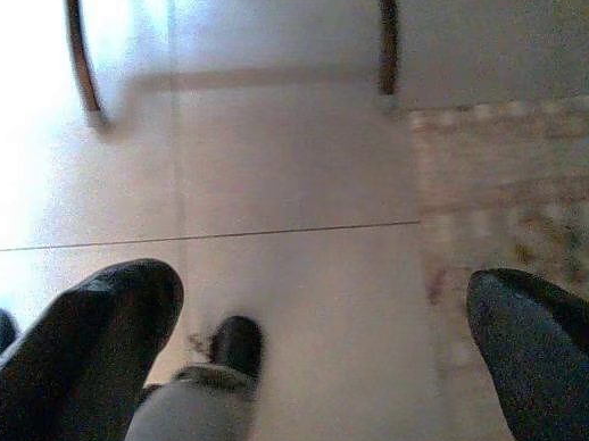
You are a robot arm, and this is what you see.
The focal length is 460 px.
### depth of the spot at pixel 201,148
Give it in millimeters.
676 mm

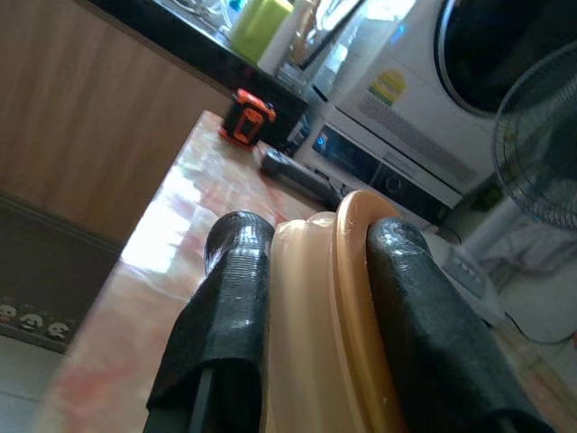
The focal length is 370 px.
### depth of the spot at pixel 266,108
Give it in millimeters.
710 mm

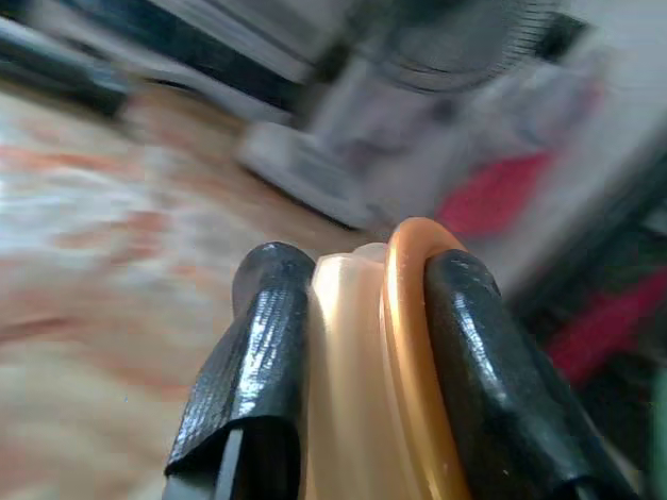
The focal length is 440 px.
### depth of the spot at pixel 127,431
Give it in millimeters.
222 mm

